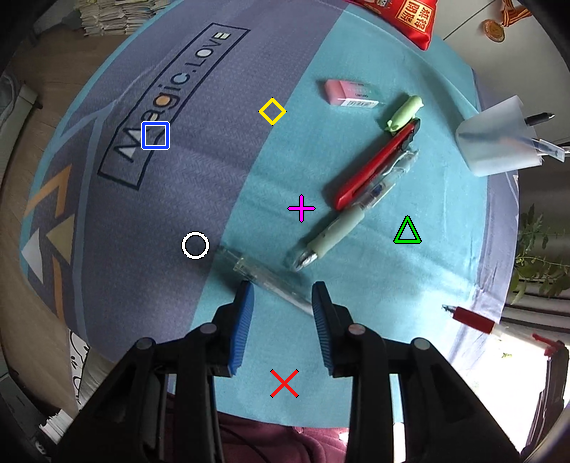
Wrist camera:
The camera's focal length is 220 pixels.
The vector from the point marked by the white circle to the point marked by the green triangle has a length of 0.148m.
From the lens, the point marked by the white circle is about 0.118m away.
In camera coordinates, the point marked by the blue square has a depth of 0.112m.
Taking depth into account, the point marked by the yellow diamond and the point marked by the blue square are 0.079m apart.
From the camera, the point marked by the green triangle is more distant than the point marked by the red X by 0.021m.
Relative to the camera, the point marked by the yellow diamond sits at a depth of 0.130m.
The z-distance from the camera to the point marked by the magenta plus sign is 0.131m.
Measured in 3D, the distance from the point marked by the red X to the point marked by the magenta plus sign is 0.121m.
